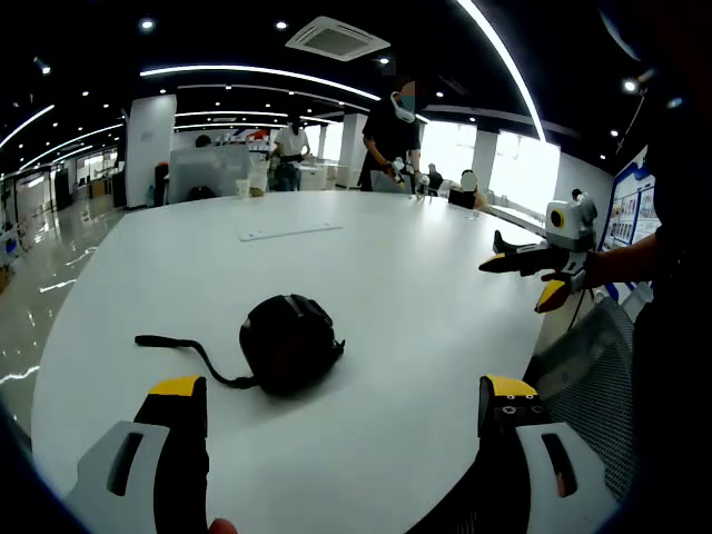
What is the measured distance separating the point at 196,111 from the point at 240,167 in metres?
5.992

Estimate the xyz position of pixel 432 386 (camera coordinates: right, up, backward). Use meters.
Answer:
(0.091, -0.130, -0.231)

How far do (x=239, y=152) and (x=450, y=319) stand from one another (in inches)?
46.10

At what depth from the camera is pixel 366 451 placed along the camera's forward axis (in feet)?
0.529

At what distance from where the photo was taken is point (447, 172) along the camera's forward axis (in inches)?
207.87

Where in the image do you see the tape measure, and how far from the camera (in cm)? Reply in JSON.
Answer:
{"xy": [287, 344], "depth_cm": 17.7}

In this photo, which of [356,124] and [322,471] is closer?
[322,471]

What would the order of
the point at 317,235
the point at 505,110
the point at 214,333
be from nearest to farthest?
1. the point at 214,333
2. the point at 317,235
3. the point at 505,110

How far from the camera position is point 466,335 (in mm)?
314

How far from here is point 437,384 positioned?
234 mm

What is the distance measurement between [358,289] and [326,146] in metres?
6.694

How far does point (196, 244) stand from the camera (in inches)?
18.54

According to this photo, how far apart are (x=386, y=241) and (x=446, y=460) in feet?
1.796

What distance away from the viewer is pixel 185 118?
13.853 feet

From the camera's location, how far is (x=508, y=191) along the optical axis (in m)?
4.245

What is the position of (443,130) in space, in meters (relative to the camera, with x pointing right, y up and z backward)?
(2.426, 3.700, -5.036)

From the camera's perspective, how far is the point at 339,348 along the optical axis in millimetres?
255
